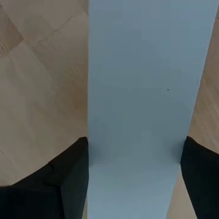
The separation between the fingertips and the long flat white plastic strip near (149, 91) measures 4 centimetres.
